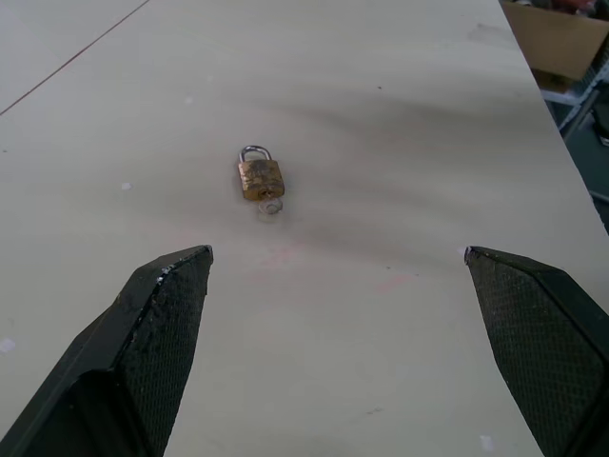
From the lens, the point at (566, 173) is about 259 mm away.
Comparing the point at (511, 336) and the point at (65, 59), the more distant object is the point at (65, 59).
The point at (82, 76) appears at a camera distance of 264 mm.
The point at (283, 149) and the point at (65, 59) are 189 mm apart.
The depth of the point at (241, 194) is 206 mm.
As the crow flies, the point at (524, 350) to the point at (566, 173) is 239 mm.
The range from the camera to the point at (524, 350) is 75 mm.
